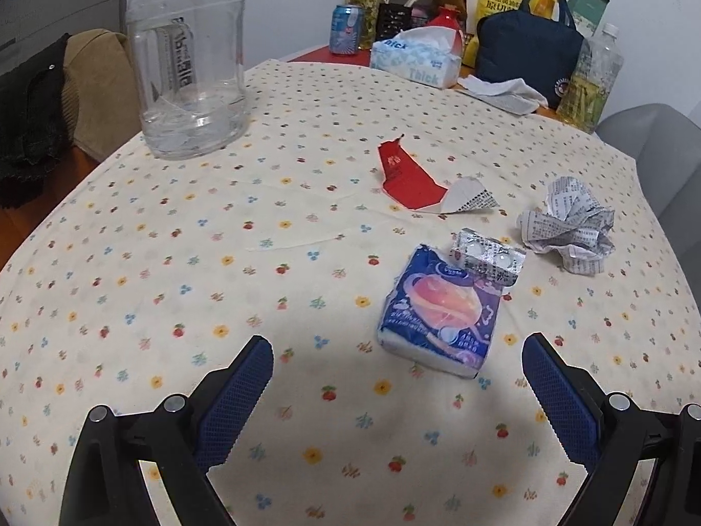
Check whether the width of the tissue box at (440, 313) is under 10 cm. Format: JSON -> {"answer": true}
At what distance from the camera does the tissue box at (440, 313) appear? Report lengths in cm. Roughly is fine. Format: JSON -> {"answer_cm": 15}
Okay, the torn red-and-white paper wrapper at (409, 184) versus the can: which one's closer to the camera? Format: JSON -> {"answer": "torn red-and-white paper wrapper"}
